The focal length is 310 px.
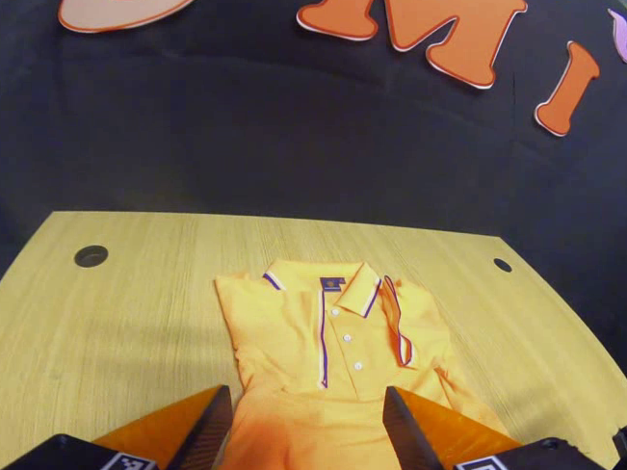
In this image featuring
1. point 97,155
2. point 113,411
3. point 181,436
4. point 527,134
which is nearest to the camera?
point 181,436

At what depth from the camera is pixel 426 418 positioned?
10.1cm

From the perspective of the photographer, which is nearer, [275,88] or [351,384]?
[351,384]

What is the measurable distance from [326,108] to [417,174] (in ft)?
0.796

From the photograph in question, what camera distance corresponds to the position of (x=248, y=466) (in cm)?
19.5

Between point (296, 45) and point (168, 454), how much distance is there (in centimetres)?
51.3

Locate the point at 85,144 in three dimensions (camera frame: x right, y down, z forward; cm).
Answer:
(-37.3, -18.3, 38.9)

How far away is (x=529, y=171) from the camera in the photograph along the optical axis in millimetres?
619

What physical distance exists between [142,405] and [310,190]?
0.474m

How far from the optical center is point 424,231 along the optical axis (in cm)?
69.1

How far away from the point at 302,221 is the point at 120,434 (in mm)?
543

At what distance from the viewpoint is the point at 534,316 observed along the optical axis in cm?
48.7

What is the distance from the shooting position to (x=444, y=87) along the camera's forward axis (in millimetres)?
458

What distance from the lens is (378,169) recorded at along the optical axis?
0.567 m

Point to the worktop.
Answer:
(97, 345)

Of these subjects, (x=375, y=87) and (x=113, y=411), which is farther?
(x=375, y=87)

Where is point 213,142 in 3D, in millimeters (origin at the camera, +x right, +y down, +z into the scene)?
(-160, -174, 463)

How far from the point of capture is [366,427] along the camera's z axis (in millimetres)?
255
